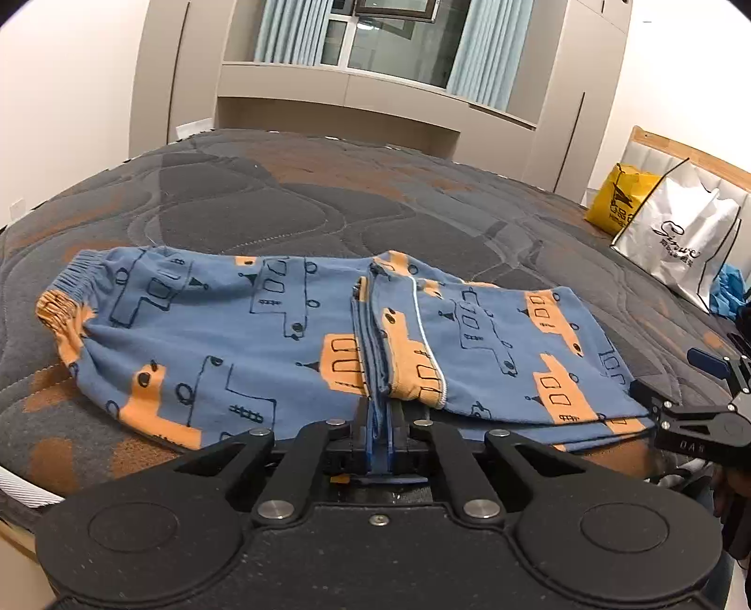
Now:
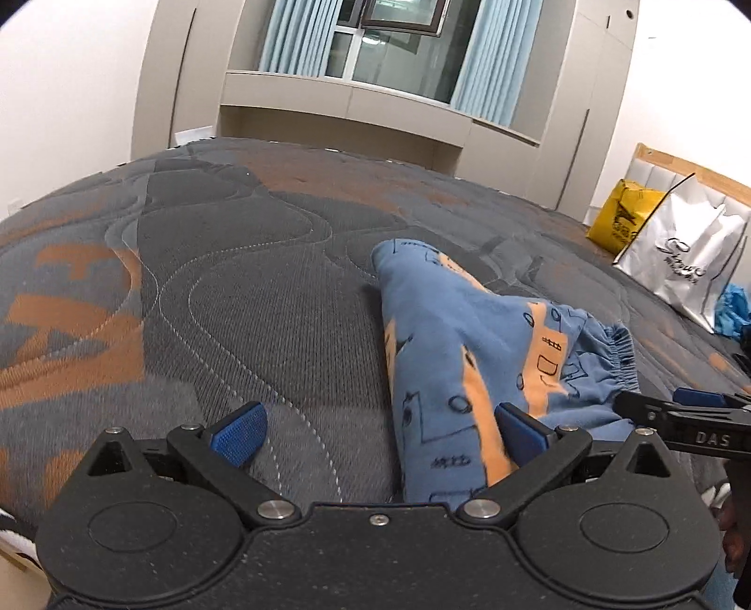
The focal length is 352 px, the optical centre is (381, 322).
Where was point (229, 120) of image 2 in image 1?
[227, 111]
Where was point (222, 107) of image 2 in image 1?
[219, 98]
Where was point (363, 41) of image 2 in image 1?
[357, 28]
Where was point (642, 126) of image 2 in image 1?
[638, 109]
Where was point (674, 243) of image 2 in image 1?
[669, 226]
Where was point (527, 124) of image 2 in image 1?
[523, 108]
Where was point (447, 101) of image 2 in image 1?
[443, 86]
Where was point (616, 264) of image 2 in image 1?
[613, 246]
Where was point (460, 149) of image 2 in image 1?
[458, 133]
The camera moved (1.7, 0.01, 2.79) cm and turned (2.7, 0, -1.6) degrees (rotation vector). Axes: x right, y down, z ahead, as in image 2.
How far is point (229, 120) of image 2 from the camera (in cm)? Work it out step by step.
Same point in image 1: (227, 111)
Lens distortion: too large to triangulate
Depth by eye ≈ 157.4 cm
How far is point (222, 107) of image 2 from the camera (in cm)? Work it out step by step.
Same point in image 1: (219, 98)
Lens distortion: too large to triangulate
Depth by eye ≈ 144.3 cm
